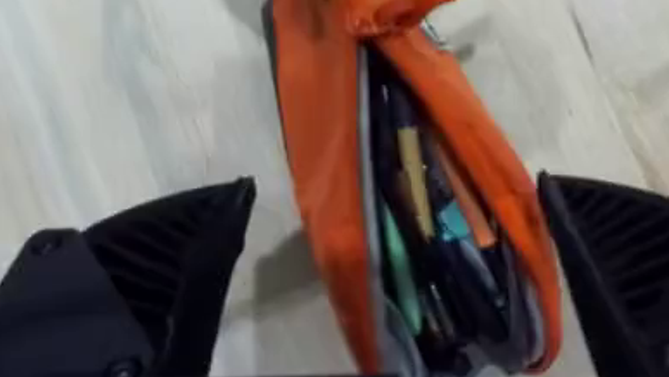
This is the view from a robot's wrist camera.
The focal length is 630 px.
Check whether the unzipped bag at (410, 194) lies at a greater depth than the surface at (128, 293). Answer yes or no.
Yes.
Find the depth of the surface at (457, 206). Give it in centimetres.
~31.7 cm.
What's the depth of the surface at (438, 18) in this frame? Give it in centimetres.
~34.5 cm.
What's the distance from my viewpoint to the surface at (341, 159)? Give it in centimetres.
~27.5 cm.
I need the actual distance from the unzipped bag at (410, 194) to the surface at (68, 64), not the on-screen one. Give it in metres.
~0.209 m.
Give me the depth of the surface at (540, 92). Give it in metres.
~0.339 m.
